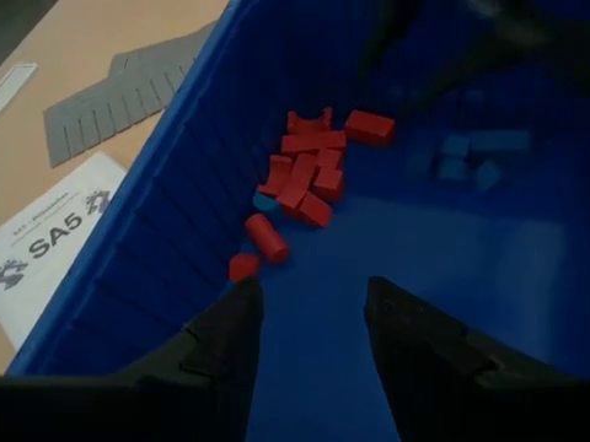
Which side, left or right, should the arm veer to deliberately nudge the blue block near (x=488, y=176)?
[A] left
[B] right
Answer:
B
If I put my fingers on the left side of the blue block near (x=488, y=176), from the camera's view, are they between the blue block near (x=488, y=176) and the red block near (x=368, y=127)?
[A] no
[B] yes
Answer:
B
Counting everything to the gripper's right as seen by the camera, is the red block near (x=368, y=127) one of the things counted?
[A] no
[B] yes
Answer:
B
